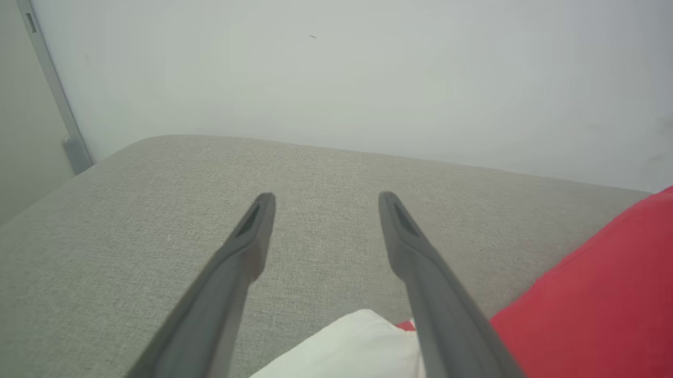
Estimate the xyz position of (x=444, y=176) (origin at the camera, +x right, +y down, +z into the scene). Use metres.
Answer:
(0.167, -0.019, 0.407)

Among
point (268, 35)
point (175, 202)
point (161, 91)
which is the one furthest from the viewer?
point (161, 91)

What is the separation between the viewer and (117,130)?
0.653 m

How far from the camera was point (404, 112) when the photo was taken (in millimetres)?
583

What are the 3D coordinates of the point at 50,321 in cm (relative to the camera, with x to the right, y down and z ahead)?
(-21.1, 9.9, 18.4)

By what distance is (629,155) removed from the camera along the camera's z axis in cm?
60.9

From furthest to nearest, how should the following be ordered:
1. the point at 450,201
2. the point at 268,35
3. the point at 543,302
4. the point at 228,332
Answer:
the point at 268,35
the point at 450,201
the point at 543,302
the point at 228,332

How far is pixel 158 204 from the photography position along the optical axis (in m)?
0.294

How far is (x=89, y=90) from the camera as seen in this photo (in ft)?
1.956

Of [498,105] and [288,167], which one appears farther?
[498,105]

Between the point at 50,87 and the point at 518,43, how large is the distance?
3.354 feet

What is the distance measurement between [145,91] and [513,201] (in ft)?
2.507

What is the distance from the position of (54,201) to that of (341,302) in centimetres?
35.6

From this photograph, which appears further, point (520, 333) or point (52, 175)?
point (52, 175)

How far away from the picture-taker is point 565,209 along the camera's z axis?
0.365 meters

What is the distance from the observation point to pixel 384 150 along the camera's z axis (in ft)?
2.084

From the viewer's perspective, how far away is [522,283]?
0.816 feet

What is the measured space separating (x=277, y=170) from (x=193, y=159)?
12.8 cm

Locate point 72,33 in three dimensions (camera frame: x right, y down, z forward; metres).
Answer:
(-0.570, -0.335, 0.524)

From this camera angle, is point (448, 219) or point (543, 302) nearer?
point (543, 302)

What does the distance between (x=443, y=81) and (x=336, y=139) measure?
0.262 m

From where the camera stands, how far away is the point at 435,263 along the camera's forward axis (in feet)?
0.238

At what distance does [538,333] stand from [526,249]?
0.350ft
